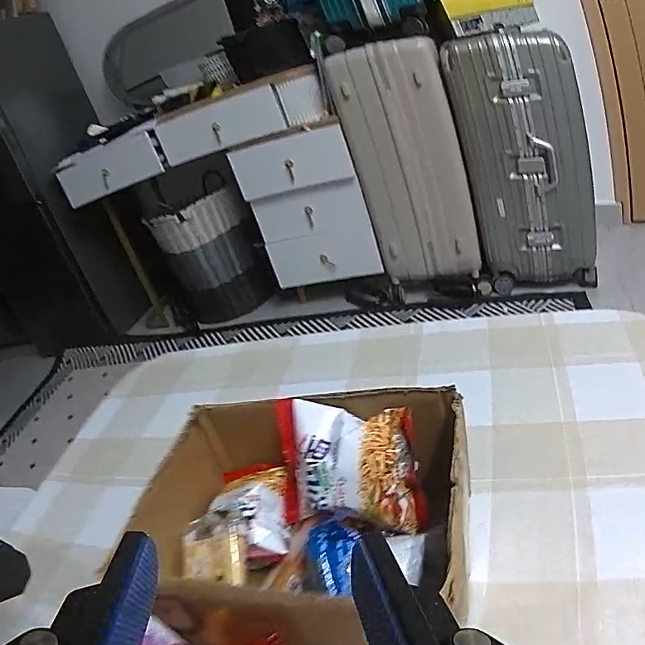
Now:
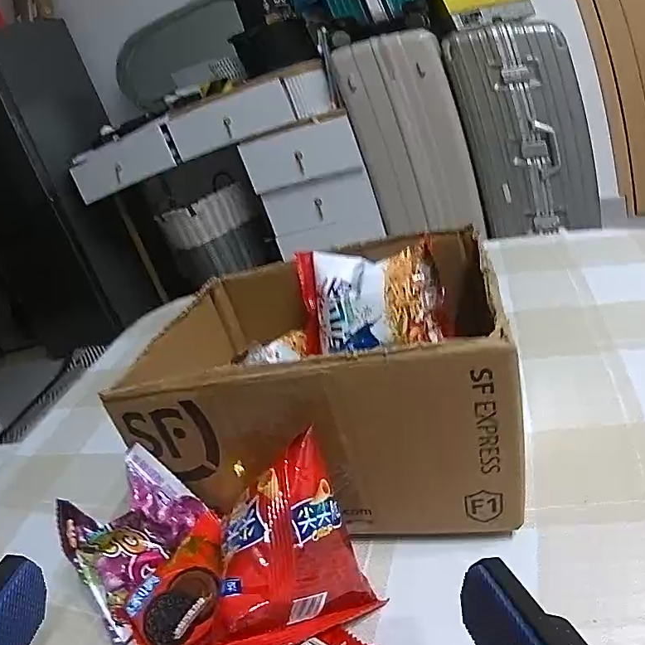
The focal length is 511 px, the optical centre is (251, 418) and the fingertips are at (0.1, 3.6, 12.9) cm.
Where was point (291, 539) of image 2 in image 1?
out of view
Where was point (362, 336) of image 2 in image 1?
[336, 504]
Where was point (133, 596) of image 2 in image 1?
out of view
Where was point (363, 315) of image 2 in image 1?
[338, 484]
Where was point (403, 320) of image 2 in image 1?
[375, 491]
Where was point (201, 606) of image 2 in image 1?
out of view
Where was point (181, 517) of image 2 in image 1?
out of view
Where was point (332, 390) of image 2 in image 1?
[298, 614]
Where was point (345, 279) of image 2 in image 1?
[323, 438]
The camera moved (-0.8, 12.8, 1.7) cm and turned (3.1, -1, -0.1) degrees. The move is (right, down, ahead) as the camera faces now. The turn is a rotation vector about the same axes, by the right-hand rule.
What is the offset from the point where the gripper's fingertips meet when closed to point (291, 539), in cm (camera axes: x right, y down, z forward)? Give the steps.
Same point in image 1: out of view, so can't triangulate
Depth ~ 21.6 cm
Right of the camera = (x - centre x) * depth / focal length = (291 - 251) * 21.6 / 511 = 1.7 cm
Down from the camera = (y - centre y) * depth / focal length = (539 - 418) * 21.6 / 511 = 5.1 cm
From the fingertips = (right, down, depth) - fingertips = (1.7, 5.1, 21.6) - (0.1, 3.6, 12.9) = (1.6, 1.5, 8.7) cm
If I closed now, would that point be between the fingertips? no
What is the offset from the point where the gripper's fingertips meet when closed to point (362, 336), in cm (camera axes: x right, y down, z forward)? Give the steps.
Same point in image 1: (336, 504)
Lens distortion: small
With the camera's turn undone = (336, 504) rotated by (-3.1, 1, 0.1) degrees = (346, 533)
Disparity in y = 533 - 336 = 197 px
Pixels from centre = 533 - 418 = 115 px
Depth = (focal length * move down - pixels from centre * move ahead) / disparity = (511 * 12.8 - 115 * 1.7) / 197 = (6540.8 - 195.5) / 197 = 6345.3 / 197 = 32.2 cm
Right of the camera ~ 7.2 cm
Down from the camera ~ -5.4 cm
From the fingertips = (right, down, depth) - fingertips = (7.2, -5.4, 32.2) - (0.1, 3.6, 12.9) = (7.1, -9.0, 19.3) cm
If I closed now, would that point be between the fingertips? no
